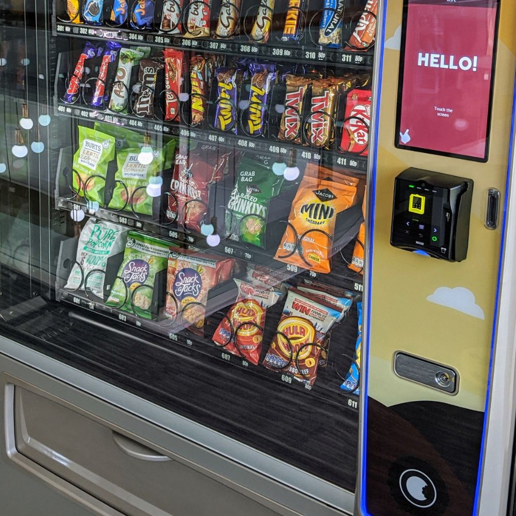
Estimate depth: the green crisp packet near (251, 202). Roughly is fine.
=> ~200 cm
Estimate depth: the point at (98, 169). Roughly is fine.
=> ~228 cm
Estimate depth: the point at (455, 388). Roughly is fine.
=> ~146 cm
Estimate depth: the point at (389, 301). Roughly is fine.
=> ~149 cm
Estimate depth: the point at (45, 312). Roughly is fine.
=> ~226 cm
